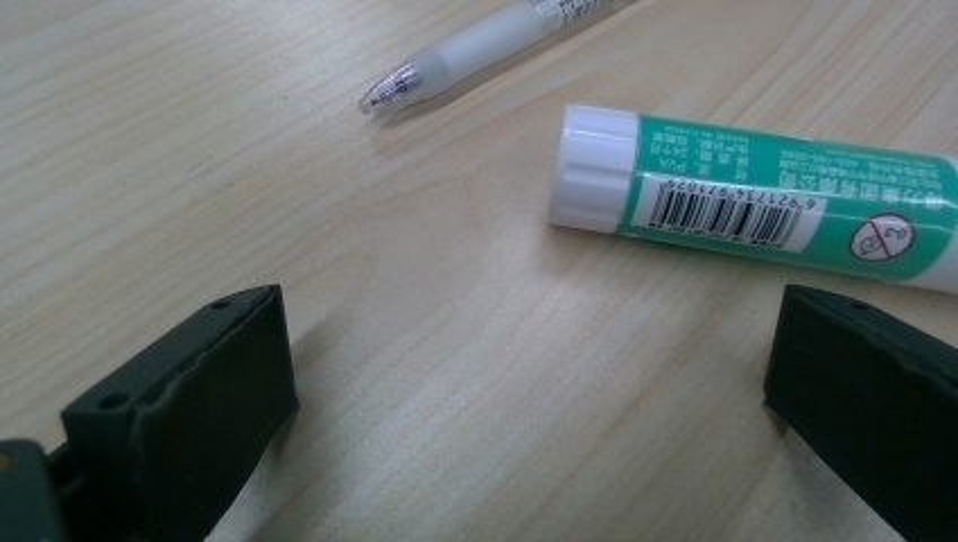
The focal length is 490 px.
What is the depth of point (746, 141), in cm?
9.1
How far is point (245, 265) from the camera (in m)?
0.108
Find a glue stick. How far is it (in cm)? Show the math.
Pixel: (767, 197)
Edge pixels: (752, 256), (769, 133)
Size in pixels = √((769 − 752)² + (256 − 133)²) = 124 px
Actual size ≈ 2.4 cm
Distance = focal length × actual size / size in pixels = 490 × 2.4 / 124 = 9.5 cm
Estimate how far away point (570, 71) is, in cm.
13.5
